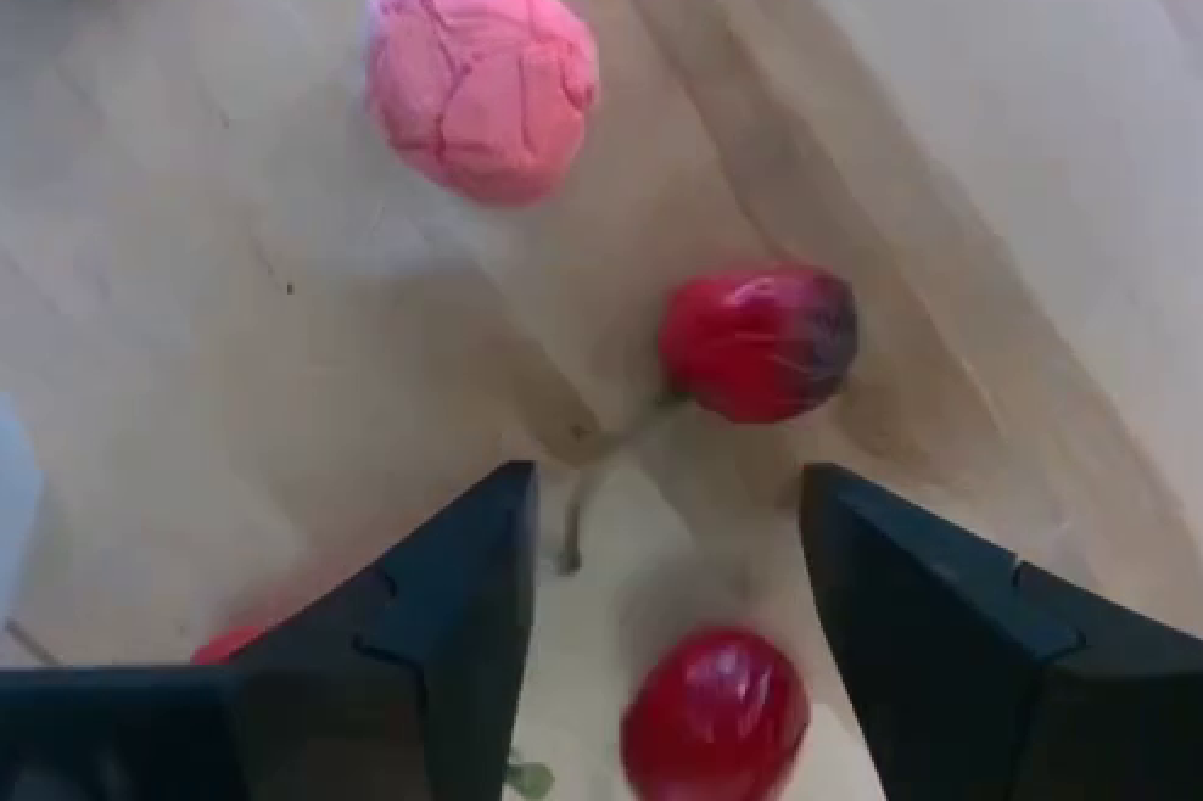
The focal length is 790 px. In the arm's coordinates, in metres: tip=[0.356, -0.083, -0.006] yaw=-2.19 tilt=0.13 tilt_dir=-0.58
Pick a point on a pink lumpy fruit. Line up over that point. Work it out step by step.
Pink lumpy fruit: pixel (485, 105)
Where the gripper would land: (690, 486)
Error right in the picture ≈ -0.024 m
Error up in the picture ≈ 0.051 m
Picture right, in the arm's axes = (cos(yaw), sin(yaw)) = (cos(-2.19), sin(-2.19)) = (-0.580, -0.814)
Picture up, in the arm's axes = (-sin(yaw), cos(yaw)) = (0.814, -0.580)
Move = error right × picture right + error up × picture up = -0.024 × (-0.580, -0.814) + 0.051 × (0.814, -0.580) = (0.055, -0.010) m
New position = tip + move = (0.356, -0.083) + (0.055, -0.010) = (0.411, -0.093) m
Distance to move = √(0.055² + (-0.010)²) = 0.056 m
Lined up before moving (within 0.02 m)? 0.056 ≥ 0.02, so no
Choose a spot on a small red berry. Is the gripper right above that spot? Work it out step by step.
Small red berry: pixel (717, 717)
Where the gripper would land: (690, 486)
Error right in the picture ≈ 0.003 m
Error up in the picture ≈ -0.026 m
Picture right, in the arm's axes = (cos(yaw), sin(yaw)) = (cos(-2.19), sin(-2.19)) = (-0.580, -0.814)
Picture up, in the arm's axes = (-sin(yaw), cos(yaw)) = (0.814, -0.580)
Move = error right × picture right + error up × picture up = 0.003 × (-0.580, -0.814) + (-0.026) × (0.814, -0.580) = (-0.023, 0.013) m
New position = tip + move = (0.356, -0.083) + (-0.023, 0.013) = (0.333, -0.070) m
Distance to move = √((-0.023)² + 0.013²) = 0.026 m
Lined up (within 0.02 m)? 0.026 ≥ 0.02, so no
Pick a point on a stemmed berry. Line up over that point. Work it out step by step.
Stemmed berry: pixel (758, 339)
Where the gripper would land: (690, 486)
Error right in the picture ≈ 0.007 m
Error up in the picture ≈ 0.025 m
Picture right, in the arm's axes = (cos(yaw), sin(yaw)) = (cos(-2.19), sin(-2.19)) = (-0.580, -0.814)
Picture up, in the arm's axes = (-sin(yaw), cos(yaw)) = (0.814, -0.580)
Move = error right × picture right + error up × picture up = 0.007 × (-0.580, -0.814) + 0.025 × (0.814, -0.580) = (0.016, -0.020) m
New position = tip + move = (0.356, -0.083) + (0.016, -0.020) = (0.372, -0.103) m
Distance to move = √(0.016² + (-0.020)²) = 0.026 m
Lined up before moving (within 0.02 m)? 0.026 ≥ 0.02, so no
